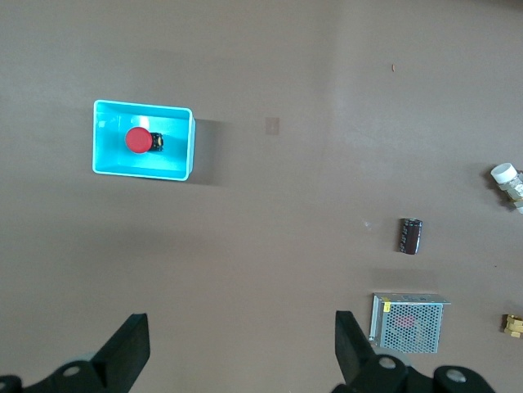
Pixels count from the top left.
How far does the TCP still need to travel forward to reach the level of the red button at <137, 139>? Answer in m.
0.311 m
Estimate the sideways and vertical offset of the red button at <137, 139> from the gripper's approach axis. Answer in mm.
Left 176 mm, up 124 mm
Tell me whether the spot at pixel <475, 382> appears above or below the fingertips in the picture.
Below
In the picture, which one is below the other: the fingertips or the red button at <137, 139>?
The fingertips
